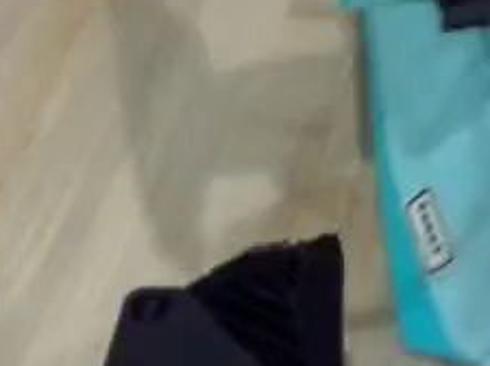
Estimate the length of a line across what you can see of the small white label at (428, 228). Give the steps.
Real size ≈ 3.2 cm
Edge pixels: (417, 194), (441, 268)
Size in the image = √((441 − 417)² + (268 − 194)²) = 78 px
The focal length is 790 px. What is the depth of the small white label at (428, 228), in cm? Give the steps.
Depth = focal length × real size / size in the image = 790 × 3.2 / 78 = 32.4 cm
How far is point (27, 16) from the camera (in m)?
0.432
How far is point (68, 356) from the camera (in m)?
0.350
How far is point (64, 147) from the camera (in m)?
0.396
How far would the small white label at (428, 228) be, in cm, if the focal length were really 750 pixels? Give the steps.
Depth = focal length × real size / size in the image = 750 × 3.2 / 78 = 30.8 cm
